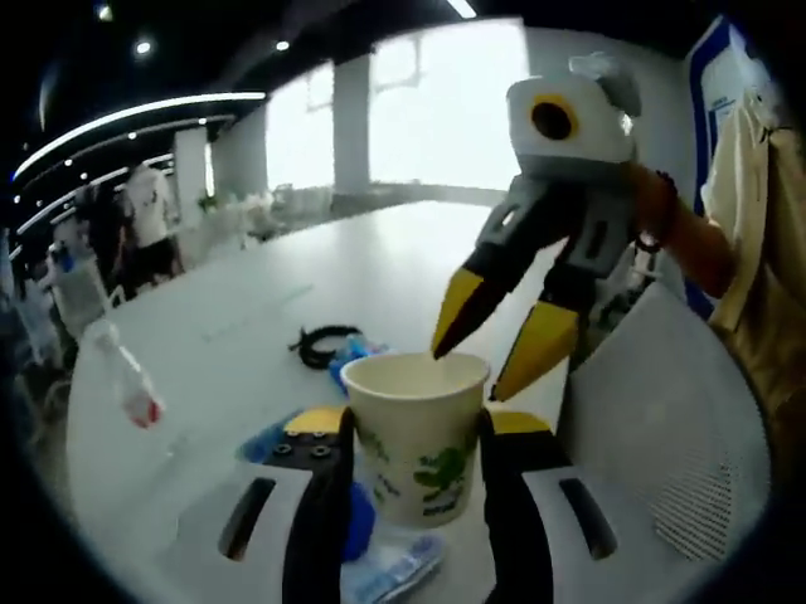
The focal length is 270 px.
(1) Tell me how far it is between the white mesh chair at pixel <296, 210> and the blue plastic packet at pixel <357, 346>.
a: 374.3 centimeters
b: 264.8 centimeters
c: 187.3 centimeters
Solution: b
